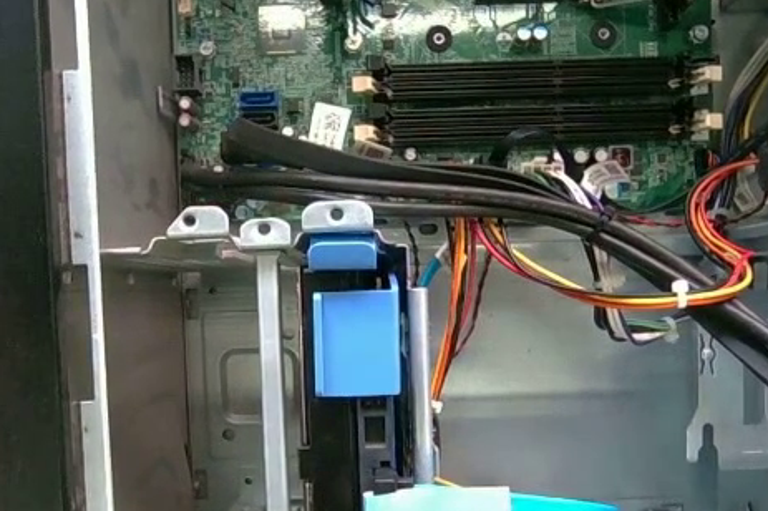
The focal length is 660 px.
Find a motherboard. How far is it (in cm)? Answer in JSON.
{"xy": [403, 37], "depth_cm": 29.7}
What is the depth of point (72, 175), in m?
0.15
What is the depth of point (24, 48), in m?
0.14
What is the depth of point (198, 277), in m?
0.31
